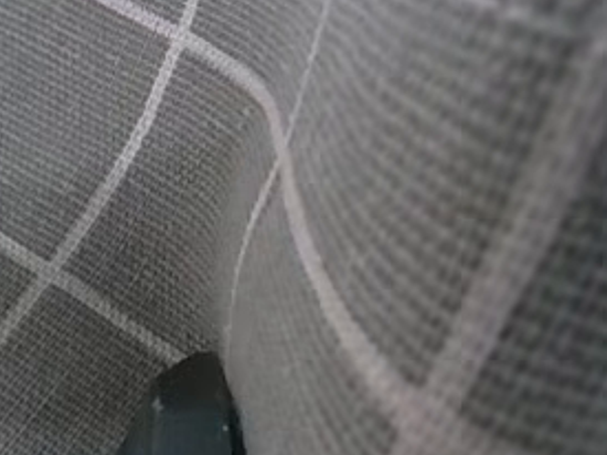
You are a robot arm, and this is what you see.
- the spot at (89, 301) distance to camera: 96 mm.
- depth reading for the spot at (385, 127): 63 mm.
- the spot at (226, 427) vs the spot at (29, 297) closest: The spot at (226, 427).
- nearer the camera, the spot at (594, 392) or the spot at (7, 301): The spot at (594, 392).
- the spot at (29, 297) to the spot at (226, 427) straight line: 38 mm.
